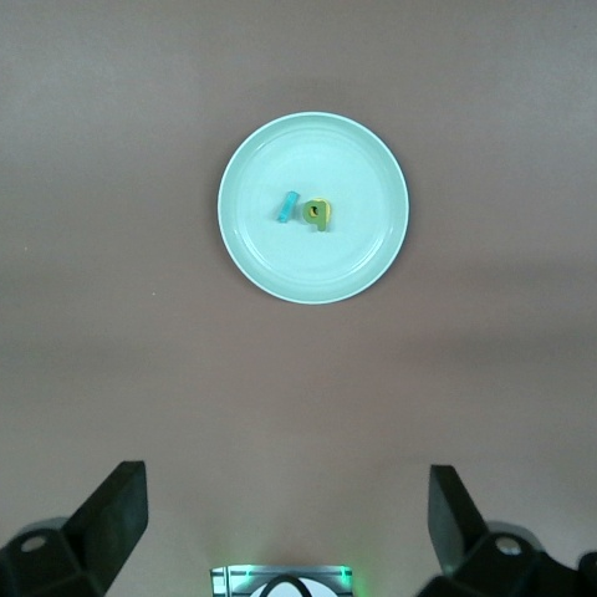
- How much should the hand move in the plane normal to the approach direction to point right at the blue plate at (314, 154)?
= right by 4 millimetres, then up by 171 millimetres
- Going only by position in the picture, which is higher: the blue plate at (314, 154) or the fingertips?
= the blue plate at (314, 154)
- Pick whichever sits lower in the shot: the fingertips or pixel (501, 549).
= pixel (501, 549)
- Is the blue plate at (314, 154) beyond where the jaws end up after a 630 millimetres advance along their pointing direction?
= nope
